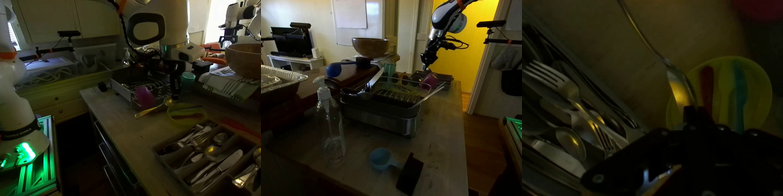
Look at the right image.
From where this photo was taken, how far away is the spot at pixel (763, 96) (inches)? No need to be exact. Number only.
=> 13
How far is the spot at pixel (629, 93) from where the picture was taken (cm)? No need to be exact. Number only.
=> 31
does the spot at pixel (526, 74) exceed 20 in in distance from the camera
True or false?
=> False
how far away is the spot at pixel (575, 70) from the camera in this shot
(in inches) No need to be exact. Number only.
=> 10
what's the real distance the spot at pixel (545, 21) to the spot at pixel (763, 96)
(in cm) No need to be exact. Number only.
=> 34
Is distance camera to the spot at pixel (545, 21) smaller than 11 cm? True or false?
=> False
